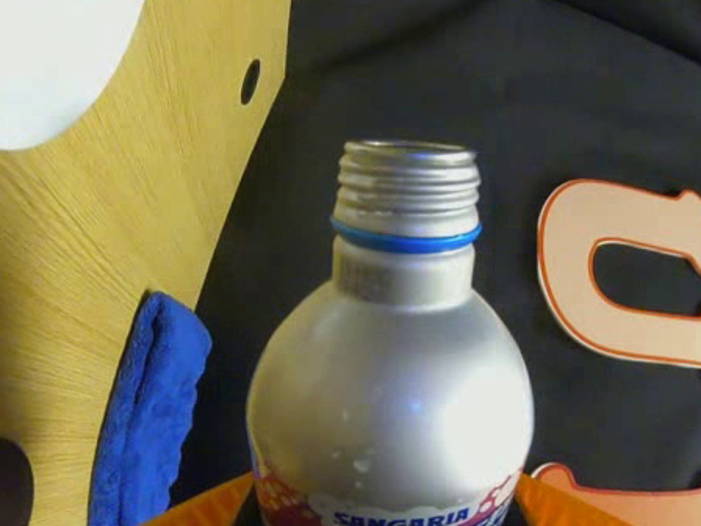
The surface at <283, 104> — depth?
61.6 cm or so.

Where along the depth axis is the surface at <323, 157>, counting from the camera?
57.3 cm or so.

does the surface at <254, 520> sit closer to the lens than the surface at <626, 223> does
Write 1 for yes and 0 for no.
1

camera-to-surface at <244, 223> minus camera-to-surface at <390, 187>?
44.6 cm farther.

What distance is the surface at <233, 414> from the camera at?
Roughly 41.3 cm.

